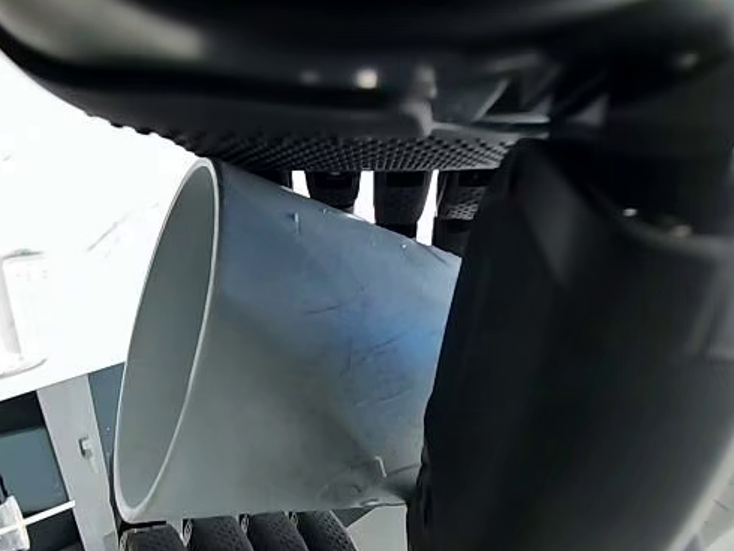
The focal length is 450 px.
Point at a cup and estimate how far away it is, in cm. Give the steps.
Pixel: (298, 361)
Edge pixels: (251, 512), (315, 201)
Size in the image = √((315 - 251)² + (512 - 201)²) = 318 px
Actual size ≈ 6.3 cm
Depth = focal length · actual size / size in the image = 450 · 6.3 / 318 = 8.9 cm
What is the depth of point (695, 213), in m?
0.048
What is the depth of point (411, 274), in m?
0.099
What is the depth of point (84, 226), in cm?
83.5
